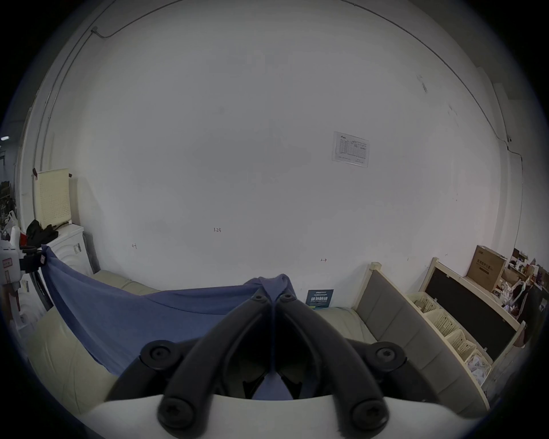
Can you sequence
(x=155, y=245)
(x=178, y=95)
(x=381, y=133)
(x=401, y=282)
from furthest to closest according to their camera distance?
1. (x=401, y=282)
2. (x=155, y=245)
3. (x=381, y=133)
4. (x=178, y=95)

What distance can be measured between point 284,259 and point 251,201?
37.3 centimetres

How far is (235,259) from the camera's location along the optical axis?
34.54 inches

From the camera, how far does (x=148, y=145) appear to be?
692mm

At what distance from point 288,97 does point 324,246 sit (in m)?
0.835

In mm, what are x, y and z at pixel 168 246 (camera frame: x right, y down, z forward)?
(-643, 163, 840)

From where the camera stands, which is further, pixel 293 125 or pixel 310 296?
pixel 310 296

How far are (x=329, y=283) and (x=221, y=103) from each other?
3.999ft

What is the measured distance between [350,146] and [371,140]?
15.9 centimetres

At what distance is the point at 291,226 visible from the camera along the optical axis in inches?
33.36

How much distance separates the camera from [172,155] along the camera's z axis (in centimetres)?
72.1

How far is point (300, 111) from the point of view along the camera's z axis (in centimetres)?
70.2

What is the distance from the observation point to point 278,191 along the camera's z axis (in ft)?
2.628

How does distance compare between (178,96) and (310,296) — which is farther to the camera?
(310,296)

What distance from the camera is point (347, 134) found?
739mm

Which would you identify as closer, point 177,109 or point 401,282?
point 177,109

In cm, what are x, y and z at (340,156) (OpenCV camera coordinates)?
(34.7, -33.3, 77.0)

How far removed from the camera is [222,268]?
2.907 ft

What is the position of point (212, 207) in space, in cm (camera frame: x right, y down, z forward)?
(-32.1, -6.5, 80.2)

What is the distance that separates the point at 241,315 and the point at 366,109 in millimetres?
1083

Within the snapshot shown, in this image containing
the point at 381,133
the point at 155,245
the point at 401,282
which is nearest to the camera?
the point at 381,133

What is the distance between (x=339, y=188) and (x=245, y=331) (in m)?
0.858

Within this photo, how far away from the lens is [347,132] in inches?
29.02
